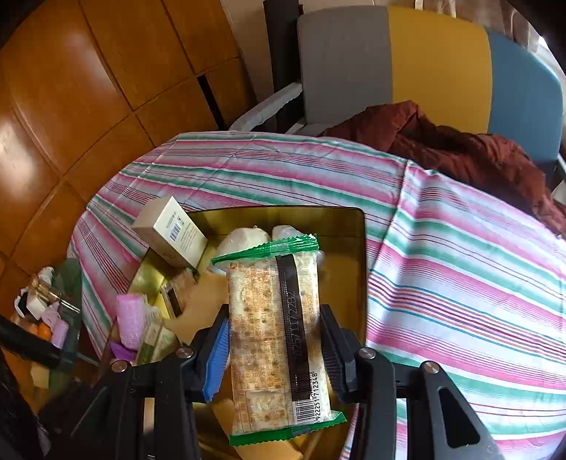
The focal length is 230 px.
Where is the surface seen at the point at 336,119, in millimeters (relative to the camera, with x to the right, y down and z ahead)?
(224, -466, 843)

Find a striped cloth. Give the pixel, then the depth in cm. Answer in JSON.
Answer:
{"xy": [463, 272], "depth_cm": 20.3}

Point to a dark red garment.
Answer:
(463, 148)

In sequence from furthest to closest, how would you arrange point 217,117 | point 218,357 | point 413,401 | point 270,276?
1. point 217,117
2. point 270,276
3. point 218,357
4. point 413,401

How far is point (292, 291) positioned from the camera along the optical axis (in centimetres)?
10.9

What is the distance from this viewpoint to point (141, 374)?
0.059 m

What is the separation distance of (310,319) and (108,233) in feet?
1.818

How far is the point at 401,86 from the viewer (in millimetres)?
599

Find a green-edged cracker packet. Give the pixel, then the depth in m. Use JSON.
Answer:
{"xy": [276, 335], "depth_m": 0.100}

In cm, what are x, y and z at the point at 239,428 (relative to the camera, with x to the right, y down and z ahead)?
(-2.1, 9.7, 7.7)

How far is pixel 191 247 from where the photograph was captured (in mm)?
286

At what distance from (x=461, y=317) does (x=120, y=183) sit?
0.898 metres

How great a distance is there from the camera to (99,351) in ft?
0.787

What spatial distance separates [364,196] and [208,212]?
21.9 centimetres

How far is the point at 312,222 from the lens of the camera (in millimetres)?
262

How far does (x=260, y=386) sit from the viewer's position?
0.298ft

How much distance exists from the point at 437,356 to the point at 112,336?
36.9 cm

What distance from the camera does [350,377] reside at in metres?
0.065

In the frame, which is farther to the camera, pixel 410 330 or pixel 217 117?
pixel 217 117

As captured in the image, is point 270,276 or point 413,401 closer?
point 413,401
